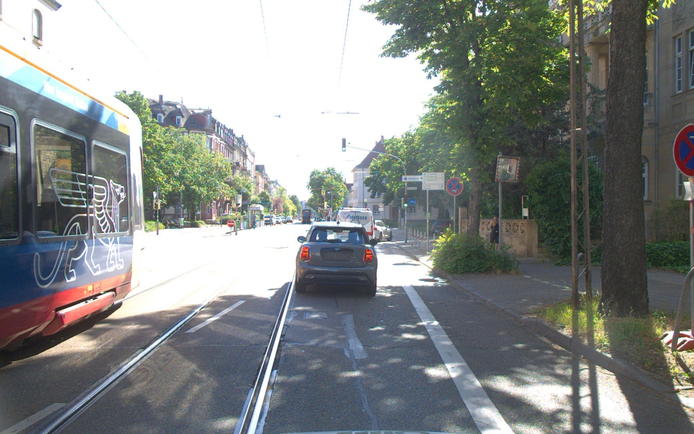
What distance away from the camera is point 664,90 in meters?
23.9

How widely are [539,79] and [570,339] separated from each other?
11.8m

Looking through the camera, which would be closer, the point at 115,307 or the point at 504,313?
the point at 115,307

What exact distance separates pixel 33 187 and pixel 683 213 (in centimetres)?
2130

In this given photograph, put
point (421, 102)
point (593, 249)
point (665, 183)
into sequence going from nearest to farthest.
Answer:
point (593, 249)
point (665, 183)
point (421, 102)

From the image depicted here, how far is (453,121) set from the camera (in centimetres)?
1986

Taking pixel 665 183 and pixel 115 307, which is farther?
pixel 665 183

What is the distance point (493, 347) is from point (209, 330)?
3.75m

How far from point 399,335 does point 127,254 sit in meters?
4.46

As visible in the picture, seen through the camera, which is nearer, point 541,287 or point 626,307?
point 626,307

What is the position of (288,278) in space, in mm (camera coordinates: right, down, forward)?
(-1462, 1481, 14732)

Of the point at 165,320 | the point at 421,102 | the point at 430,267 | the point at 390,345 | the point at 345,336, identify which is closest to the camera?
the point at 390,345

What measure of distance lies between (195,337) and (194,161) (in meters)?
70.4

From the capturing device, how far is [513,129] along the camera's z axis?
22116 mm

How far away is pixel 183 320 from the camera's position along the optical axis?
8770 millimetres

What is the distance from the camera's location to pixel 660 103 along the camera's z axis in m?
24.2

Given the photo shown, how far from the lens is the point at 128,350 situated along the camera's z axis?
6825 millimetres

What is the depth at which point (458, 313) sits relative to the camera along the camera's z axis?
399 inches

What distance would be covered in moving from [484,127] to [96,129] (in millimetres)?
11895

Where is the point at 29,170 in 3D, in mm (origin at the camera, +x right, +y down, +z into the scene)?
(-3400, -472, 6292)

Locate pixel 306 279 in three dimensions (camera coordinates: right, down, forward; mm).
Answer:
(-805, 1177, 11535)

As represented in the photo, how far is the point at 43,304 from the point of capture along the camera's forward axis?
6398 millimetres

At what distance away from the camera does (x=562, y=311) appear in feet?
28.8
